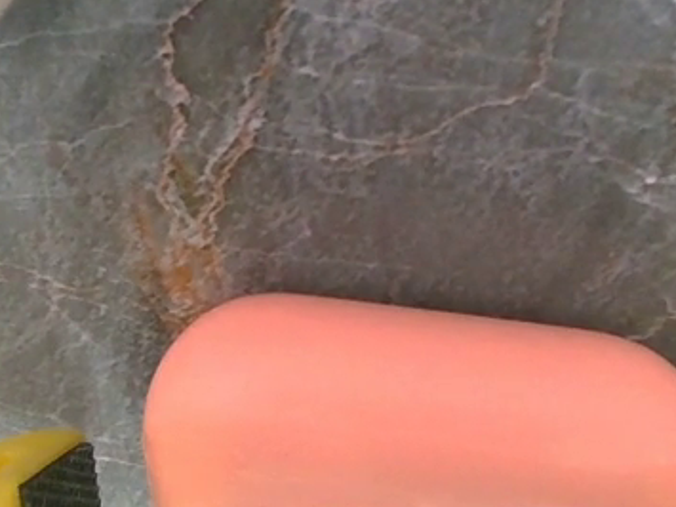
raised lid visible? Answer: no
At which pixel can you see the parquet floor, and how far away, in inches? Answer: I don't see any parquet floor in this image.
